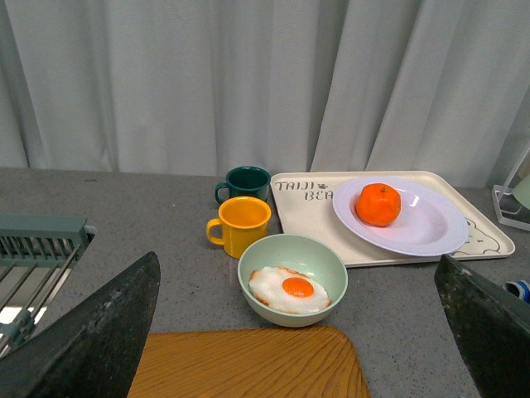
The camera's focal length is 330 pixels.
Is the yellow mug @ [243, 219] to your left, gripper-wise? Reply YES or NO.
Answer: YES.
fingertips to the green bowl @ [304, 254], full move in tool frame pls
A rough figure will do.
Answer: 5 cm to the right / 22 cm down / 28 cm forward.
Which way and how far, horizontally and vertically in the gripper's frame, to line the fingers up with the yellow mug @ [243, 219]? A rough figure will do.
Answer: 4 cm to the left / 21 cm down.
